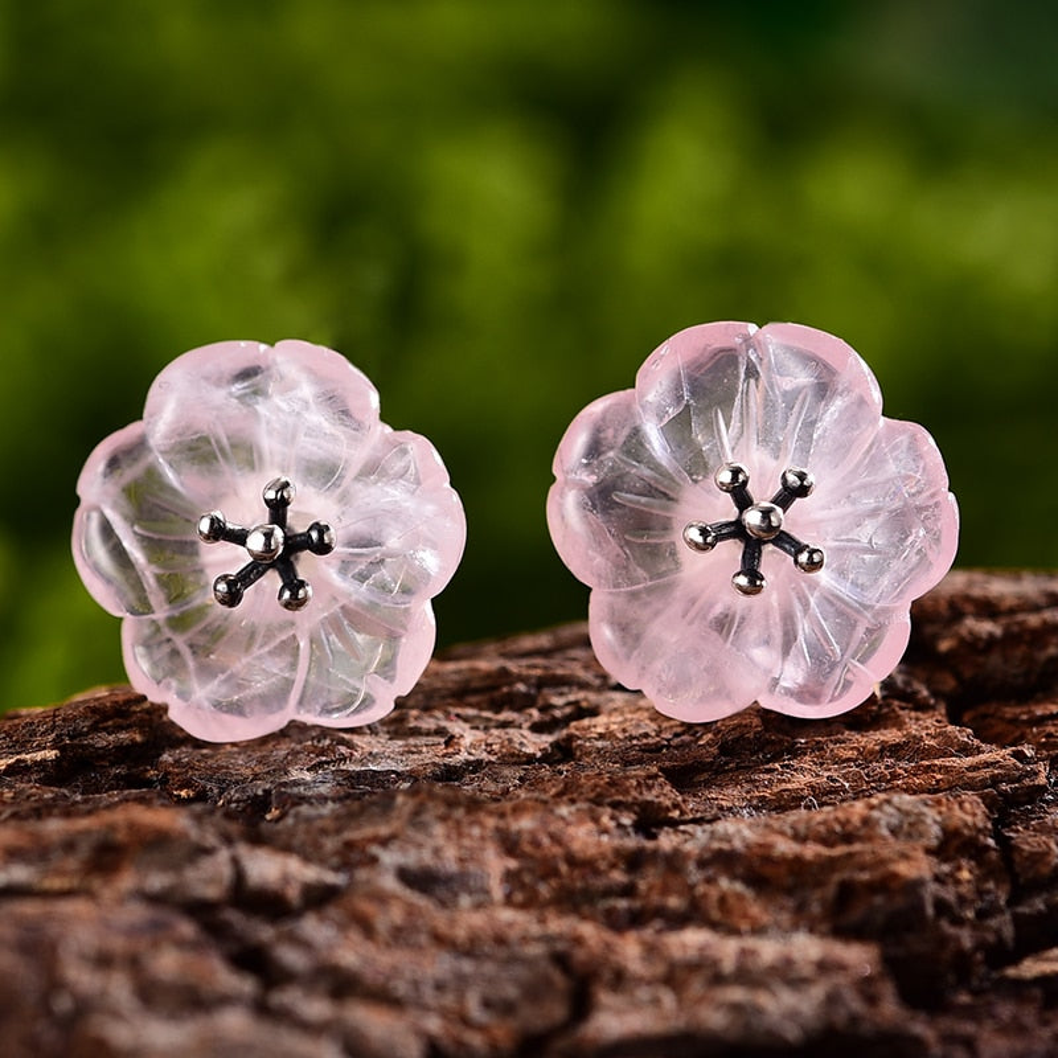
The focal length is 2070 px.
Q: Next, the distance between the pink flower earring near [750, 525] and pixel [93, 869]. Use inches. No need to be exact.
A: about 1 inch
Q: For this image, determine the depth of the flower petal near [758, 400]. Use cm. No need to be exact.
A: about 8 centimeters
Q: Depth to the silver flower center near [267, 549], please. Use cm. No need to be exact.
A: about 8 centimeters
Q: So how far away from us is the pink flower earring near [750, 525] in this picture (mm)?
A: about 79 millimeters
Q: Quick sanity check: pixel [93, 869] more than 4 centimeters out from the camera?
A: yes
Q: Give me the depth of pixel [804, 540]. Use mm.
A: about 82 millimeters
